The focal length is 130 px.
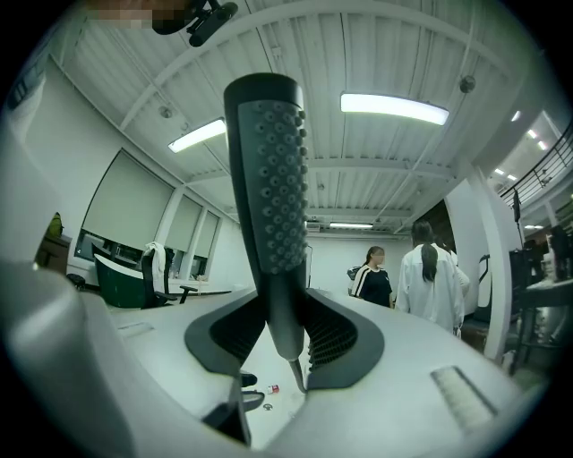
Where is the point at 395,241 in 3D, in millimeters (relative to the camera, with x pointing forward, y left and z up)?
(3971, -3755, -558)

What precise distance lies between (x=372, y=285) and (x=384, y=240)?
3755mm

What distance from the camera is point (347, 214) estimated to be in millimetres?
3252

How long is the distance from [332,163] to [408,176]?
125.5 centimetres

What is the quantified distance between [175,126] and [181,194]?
6.019ft

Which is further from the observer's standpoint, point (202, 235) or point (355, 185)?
point (202, 235)

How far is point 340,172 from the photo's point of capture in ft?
7.243

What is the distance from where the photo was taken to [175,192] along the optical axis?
2699mm

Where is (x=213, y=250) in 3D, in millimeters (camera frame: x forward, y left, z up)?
(4023, 2371, -806)

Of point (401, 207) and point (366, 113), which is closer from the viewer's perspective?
point (366, 113)

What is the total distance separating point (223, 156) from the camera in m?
2.159

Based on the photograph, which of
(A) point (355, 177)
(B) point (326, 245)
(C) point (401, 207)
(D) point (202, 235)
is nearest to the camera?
(A) point (355, 177)

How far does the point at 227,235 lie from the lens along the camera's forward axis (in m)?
4.601

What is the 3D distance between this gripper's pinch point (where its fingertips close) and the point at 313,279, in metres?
4.615

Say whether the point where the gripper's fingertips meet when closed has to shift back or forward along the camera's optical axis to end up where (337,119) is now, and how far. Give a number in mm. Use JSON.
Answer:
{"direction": "forward", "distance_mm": 1252}

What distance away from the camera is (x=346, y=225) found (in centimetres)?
341.7

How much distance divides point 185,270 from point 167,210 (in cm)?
163.6

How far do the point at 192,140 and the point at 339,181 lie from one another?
2.502 meters

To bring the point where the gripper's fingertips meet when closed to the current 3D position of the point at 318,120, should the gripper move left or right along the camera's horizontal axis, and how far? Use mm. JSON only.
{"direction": "right", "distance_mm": 395}

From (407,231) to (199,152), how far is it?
5924mm

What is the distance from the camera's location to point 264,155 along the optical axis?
0.053m

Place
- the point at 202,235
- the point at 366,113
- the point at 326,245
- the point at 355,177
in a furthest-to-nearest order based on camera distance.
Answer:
the point at 326,245 > the point at 202,235 > the point at 355,177 > the point at 366,113

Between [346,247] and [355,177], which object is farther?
[346,247]

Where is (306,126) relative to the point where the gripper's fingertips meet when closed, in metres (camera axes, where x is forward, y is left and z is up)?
(1.422, -0.260, 1.335)

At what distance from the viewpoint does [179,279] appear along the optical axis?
2.821 meters

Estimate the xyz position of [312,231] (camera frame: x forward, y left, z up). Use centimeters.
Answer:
(440.5, -81.7, -20.3)

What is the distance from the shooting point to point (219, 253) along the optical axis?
4233 millimetres
